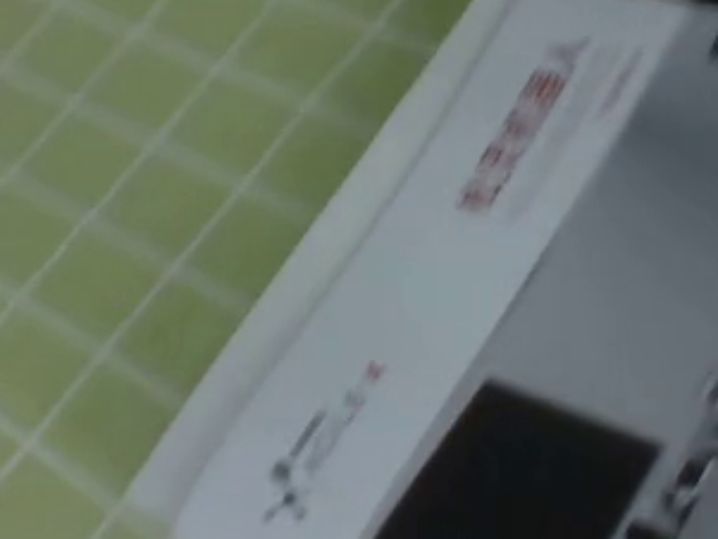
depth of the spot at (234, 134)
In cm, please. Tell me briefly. About 50.5 centimetres from the camera.
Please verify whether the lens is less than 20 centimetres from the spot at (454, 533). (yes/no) no
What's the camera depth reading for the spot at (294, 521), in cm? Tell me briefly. The spot at (294, 521) sits about 37.1 centimetres away.
